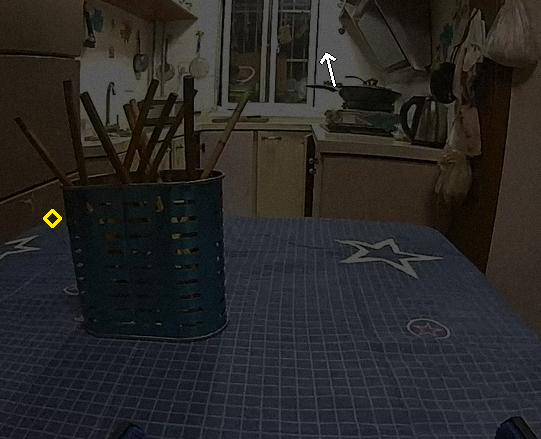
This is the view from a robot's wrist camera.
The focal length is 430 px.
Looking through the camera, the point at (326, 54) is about 335.4 cm away.
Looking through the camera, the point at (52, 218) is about 110.2 cm away.
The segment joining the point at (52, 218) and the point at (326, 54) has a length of 281.9 cm.
